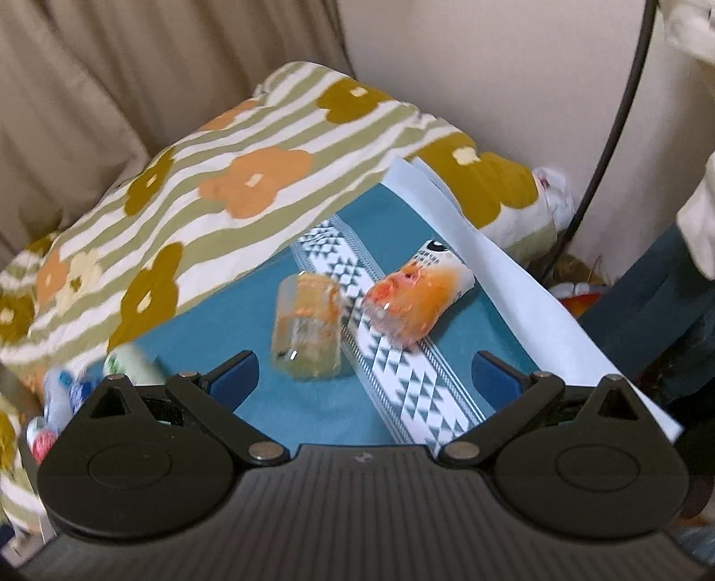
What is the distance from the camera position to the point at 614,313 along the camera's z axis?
0.361m

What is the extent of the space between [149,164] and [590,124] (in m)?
1.339

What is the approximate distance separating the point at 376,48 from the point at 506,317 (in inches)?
41.68

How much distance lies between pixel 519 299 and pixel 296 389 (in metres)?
0.202

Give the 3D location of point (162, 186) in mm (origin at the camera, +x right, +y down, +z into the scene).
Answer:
(-602, -279, 846)

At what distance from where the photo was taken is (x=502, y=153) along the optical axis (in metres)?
0.766

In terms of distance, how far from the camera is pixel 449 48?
2.190ft

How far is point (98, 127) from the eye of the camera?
2.780ft

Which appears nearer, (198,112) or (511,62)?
(511,62)

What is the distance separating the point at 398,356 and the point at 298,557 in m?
0.250

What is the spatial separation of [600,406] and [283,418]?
26.2 centimetres

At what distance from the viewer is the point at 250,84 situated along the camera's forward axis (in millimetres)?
1188

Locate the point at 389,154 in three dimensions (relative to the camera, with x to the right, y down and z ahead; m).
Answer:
(0.052, -0.238, 0.604)

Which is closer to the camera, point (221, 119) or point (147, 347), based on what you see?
point (147, 347)

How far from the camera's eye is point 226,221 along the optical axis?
0.666 metres

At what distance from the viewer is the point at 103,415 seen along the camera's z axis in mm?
62

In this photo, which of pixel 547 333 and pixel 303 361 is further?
pixel 303 361

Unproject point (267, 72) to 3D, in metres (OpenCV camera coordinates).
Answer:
(-0.404, -0.880, 1.180)

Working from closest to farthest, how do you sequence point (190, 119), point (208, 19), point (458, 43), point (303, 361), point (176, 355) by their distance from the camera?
1. point (303, 361)
2. point (176, 355)
3. point (458, 43)
4. point (208, 19)
5. point (190, 119)

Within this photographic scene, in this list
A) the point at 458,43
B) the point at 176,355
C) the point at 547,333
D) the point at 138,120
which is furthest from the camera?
the point at 138,120

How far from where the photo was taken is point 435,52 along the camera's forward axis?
0.723 metres

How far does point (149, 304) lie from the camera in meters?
0.622

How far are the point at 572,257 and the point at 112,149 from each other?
63.30 inches
